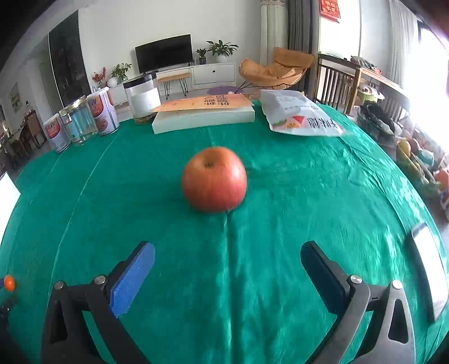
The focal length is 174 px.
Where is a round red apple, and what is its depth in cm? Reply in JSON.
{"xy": [214, 179], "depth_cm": 14.9}
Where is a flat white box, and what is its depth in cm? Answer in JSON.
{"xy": [205, 117], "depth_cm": 30.7}
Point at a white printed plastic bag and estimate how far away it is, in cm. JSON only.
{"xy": [300, 113], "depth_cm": 26.7}
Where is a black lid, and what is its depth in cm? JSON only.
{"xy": [140, 79], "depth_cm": 28.6}
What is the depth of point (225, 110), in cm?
30.7
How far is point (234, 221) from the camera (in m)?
0.176
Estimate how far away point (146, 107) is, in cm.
33.3
